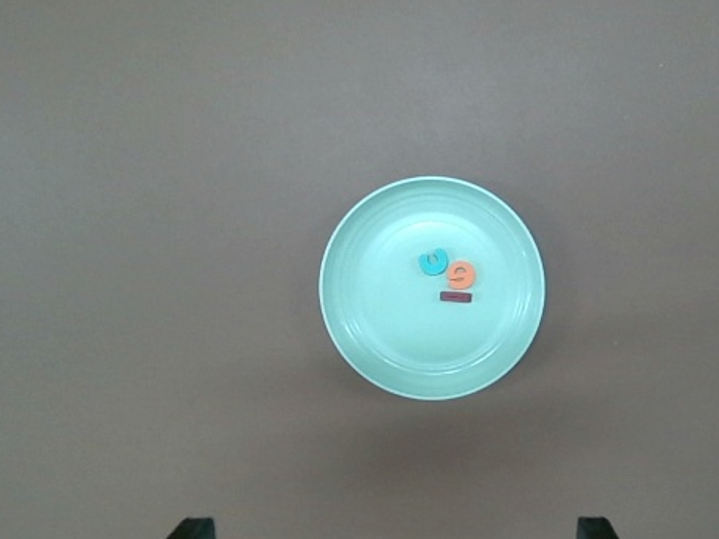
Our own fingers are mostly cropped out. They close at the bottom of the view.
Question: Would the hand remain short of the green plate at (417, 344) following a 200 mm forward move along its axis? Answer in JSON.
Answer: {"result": true}

